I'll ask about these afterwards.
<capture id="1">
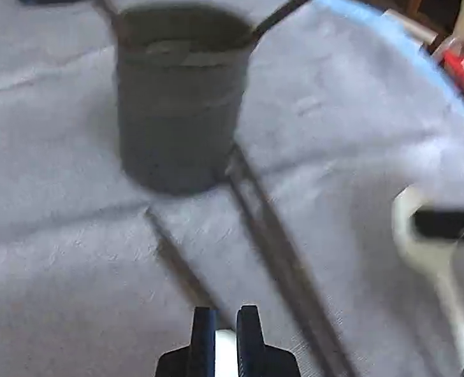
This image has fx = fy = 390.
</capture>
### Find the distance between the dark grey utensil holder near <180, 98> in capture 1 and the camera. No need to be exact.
20 cm

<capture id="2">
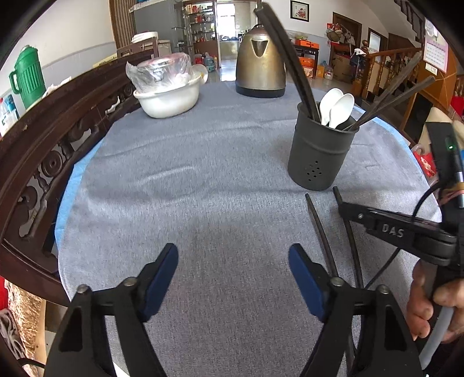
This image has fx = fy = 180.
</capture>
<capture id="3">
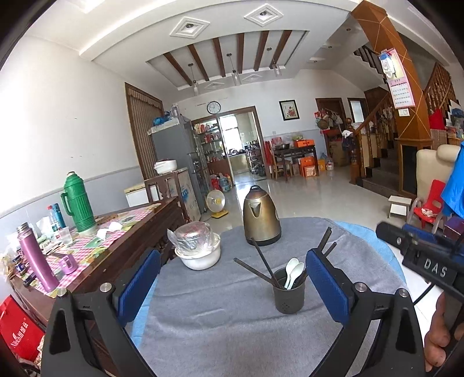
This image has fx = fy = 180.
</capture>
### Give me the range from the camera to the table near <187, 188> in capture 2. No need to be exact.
24 cm

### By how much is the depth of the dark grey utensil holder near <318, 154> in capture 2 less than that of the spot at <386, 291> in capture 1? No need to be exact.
5 cm

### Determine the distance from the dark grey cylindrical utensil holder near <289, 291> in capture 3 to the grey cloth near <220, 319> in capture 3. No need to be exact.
20 cm

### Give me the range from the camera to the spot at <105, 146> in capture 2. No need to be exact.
34 cm

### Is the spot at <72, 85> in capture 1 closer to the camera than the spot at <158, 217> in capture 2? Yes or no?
No

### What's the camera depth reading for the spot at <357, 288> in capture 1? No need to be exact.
23 cm

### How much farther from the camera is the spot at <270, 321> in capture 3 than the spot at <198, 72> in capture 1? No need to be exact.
15 cm

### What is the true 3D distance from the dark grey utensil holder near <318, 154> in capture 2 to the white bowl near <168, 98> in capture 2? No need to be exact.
34 cm

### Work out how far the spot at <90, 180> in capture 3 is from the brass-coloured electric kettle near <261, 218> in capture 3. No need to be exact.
169 cm

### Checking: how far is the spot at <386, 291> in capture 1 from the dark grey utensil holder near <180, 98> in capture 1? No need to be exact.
17 cm

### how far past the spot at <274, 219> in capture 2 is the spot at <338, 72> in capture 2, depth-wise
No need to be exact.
267 cm

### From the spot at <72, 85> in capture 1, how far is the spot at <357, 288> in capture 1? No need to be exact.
28 cm

